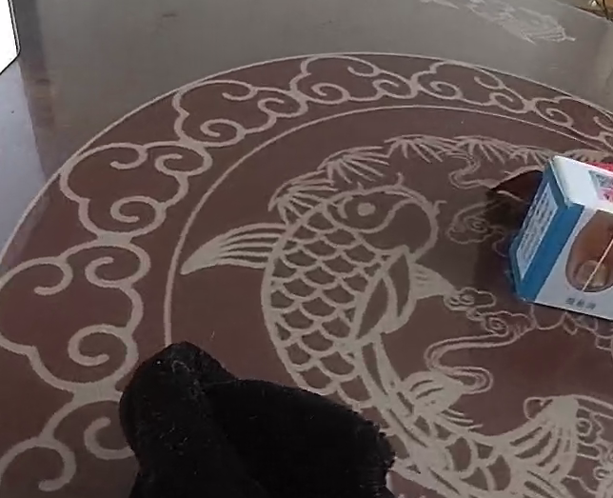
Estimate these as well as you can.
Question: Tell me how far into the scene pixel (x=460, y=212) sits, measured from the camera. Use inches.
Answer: 7.7

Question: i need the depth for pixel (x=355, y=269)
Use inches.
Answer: 6.7

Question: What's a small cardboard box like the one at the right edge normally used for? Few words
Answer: Packaging a small product

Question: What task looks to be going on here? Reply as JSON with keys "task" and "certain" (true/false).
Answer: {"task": "possibly handling the dark cloth-like item or the small box on the patterned surface", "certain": false}

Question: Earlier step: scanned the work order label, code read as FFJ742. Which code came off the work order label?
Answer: The work order label code was FFJ742.

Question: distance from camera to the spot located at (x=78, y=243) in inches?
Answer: 6.6

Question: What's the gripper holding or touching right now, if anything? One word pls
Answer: Unclear

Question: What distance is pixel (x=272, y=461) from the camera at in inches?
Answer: 3.1

